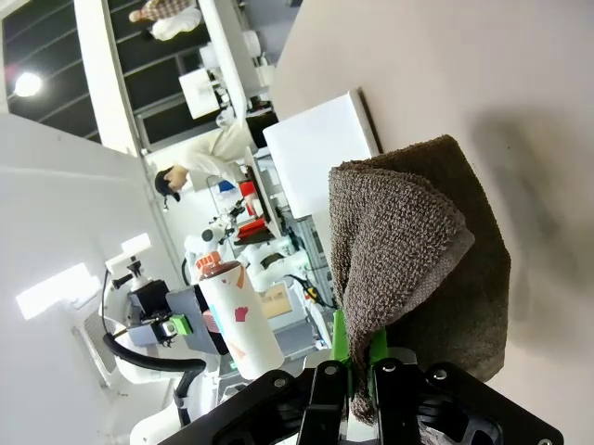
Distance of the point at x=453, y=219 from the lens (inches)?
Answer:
4.1 in.
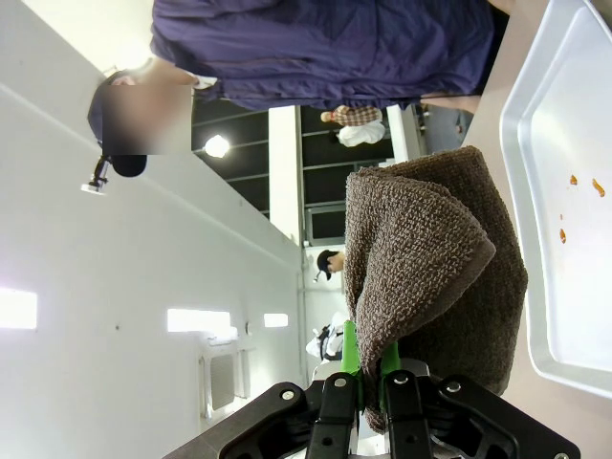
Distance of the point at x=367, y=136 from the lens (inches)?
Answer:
227.9 in.
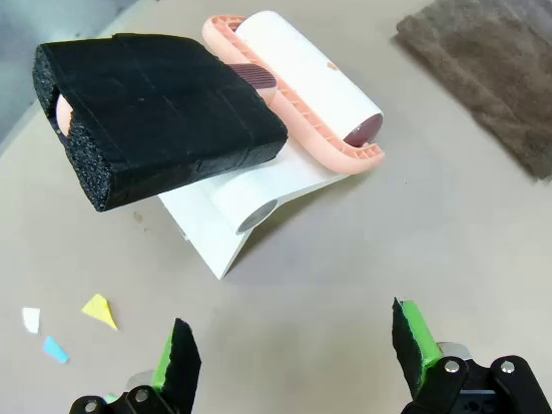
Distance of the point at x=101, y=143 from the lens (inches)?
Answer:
3.8 in.
